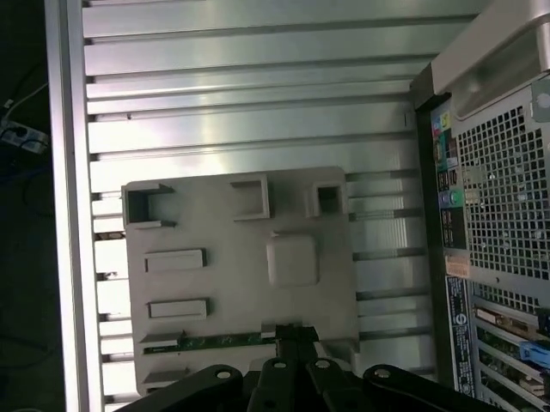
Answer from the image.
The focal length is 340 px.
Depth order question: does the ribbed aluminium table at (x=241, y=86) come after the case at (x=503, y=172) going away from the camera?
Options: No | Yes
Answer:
Yes
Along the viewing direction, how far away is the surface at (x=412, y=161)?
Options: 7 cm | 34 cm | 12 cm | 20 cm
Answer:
34 cm
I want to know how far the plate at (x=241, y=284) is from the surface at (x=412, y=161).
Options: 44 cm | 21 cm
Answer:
21 cm
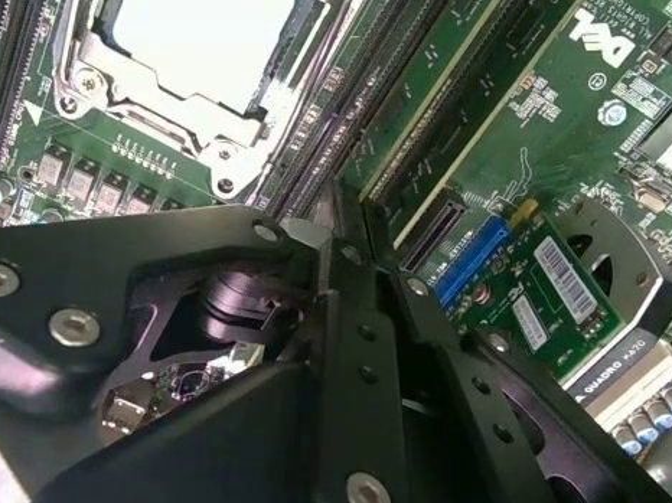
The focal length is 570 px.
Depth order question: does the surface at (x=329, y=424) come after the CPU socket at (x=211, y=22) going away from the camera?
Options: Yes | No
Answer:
No
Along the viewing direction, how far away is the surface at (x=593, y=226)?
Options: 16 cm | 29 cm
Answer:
16 cm
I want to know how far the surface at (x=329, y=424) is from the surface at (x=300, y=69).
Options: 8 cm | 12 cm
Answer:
12 cm
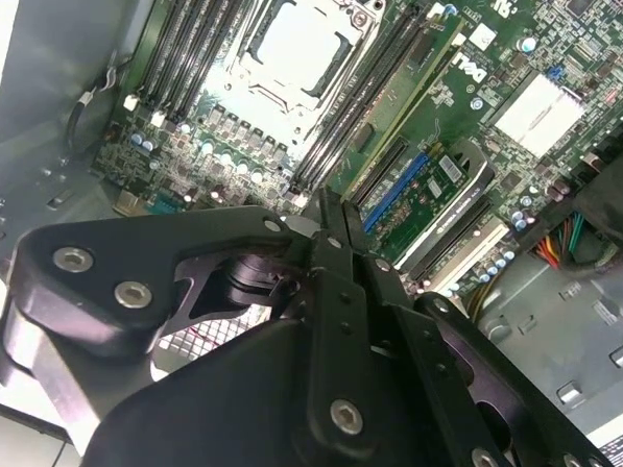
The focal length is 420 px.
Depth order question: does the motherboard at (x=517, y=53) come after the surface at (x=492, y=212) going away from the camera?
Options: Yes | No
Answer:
No
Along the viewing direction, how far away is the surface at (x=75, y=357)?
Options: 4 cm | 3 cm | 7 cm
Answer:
7 cm
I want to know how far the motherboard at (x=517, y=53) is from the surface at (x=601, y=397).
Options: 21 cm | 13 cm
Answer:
21 cm
